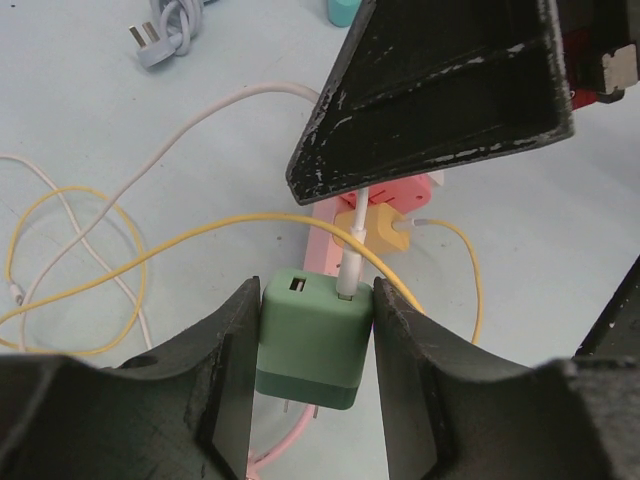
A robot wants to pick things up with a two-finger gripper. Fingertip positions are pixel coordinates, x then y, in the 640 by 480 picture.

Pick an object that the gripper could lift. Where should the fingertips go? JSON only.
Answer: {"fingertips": [[187, 209], [234, 253]]}

